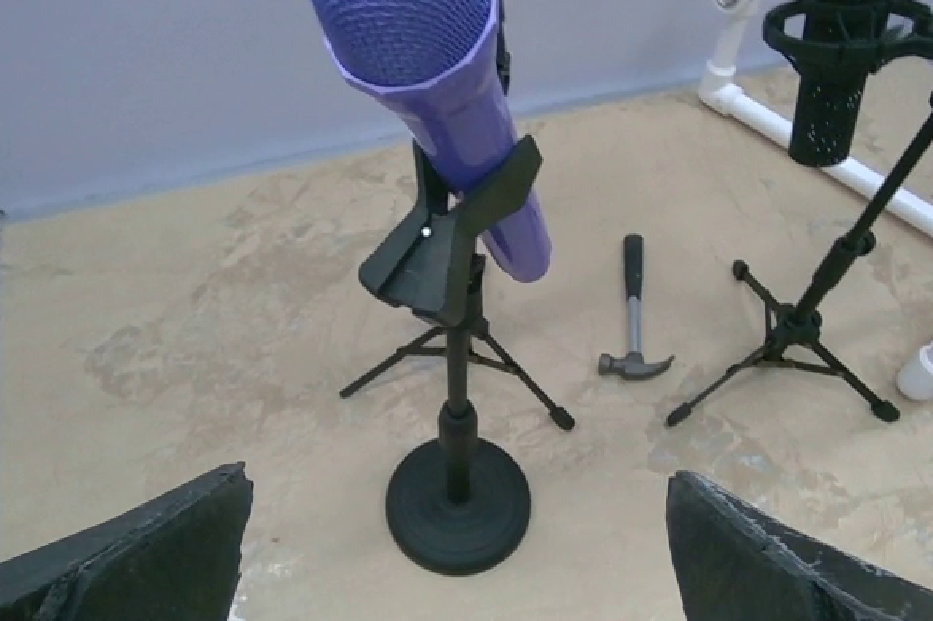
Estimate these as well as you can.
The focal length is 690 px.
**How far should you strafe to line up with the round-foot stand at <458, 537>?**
left: 0.018 m

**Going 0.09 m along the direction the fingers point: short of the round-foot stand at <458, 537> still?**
yes

